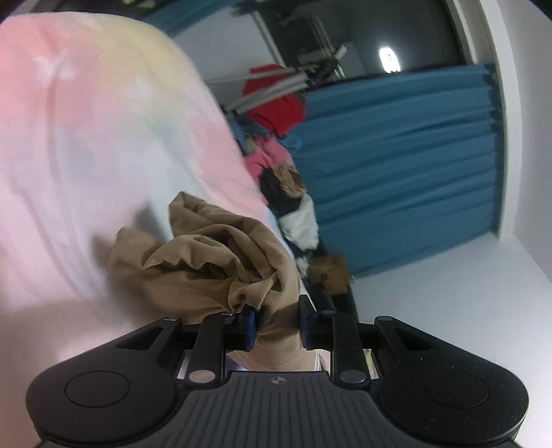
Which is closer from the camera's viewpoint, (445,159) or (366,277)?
(445,159)

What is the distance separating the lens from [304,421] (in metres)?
0.05

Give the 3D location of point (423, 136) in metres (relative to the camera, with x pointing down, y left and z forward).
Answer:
(-0.718, -1.002, 1.487)

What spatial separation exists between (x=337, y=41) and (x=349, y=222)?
1350 mm

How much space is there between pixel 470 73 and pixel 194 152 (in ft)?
6.39

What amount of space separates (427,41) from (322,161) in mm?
1283

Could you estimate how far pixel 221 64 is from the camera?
1.30 meters

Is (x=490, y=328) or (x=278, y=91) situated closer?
(x=278, y=91)

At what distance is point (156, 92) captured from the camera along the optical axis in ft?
1.09

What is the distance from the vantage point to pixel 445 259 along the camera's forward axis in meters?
1.98

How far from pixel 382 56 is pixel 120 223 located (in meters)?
1.87

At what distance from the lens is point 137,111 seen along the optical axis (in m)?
0.29

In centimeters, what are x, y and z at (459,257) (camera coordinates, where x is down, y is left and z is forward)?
(16.3, -162.7, 191.8)

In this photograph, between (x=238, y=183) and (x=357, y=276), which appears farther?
(x=357, y=276)

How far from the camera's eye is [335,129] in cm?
150.5

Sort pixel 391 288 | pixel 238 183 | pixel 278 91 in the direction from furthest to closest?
pixel 391 288 > pixel 278 91 > pixel 238 183

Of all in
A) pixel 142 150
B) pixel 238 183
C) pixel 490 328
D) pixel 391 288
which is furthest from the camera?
pixel 391 288

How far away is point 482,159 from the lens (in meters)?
1.52

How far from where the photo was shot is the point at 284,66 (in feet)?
4.41

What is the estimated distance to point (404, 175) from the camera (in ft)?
5.50

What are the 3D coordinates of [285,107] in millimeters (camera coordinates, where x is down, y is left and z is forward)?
(-661, -31, 1172)

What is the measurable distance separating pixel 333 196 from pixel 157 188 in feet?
5.32

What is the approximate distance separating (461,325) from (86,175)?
2.12 metres
